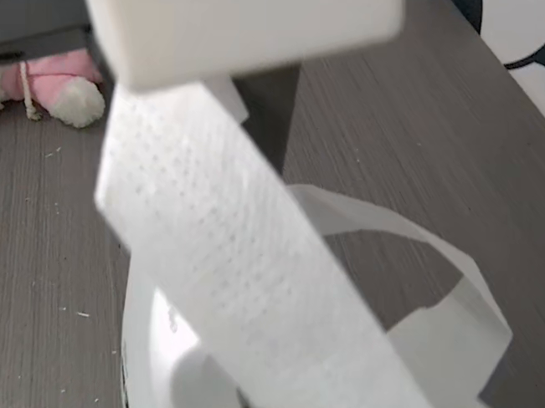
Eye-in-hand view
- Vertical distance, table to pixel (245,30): 36.0 cm.
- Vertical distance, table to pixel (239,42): 35.9 cm.
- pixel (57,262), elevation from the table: 0.0 cm.
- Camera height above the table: 39.0 cm.
